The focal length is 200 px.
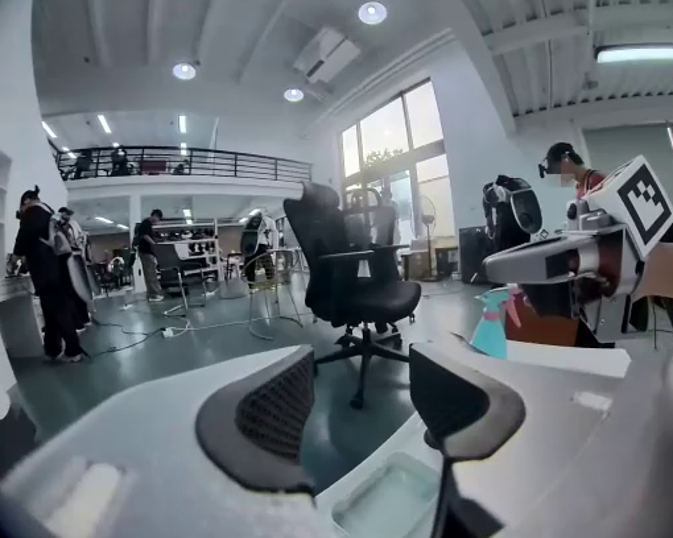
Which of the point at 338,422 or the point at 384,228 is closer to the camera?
the point at 338,422

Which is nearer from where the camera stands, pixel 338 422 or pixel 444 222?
pixel 338 422

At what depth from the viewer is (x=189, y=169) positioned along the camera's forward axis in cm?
412.8

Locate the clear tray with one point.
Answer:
(388, 505)

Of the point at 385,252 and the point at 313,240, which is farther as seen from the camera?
the point at 385,252

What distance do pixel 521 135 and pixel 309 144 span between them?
237.49 inches

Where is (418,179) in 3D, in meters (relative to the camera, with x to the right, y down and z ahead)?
(1.798, -1.958, 3.892)

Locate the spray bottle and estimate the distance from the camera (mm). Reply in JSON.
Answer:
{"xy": [492, 323], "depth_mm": 310}

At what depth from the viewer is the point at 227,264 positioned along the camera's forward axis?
5.056 meters

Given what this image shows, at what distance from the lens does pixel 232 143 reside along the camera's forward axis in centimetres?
472.8

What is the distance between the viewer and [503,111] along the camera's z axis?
1658mm

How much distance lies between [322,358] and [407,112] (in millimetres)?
5141

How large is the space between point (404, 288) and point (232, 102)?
659.8 cm

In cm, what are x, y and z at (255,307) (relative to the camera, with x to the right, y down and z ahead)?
(-108.7, 52.9, 262.0)

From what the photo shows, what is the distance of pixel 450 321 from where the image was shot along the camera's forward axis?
5.465 feet

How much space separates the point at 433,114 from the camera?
3.194 meters

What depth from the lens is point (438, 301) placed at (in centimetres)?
224.4

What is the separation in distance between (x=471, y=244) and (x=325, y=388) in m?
2.798

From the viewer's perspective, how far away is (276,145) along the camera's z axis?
213.87 inches
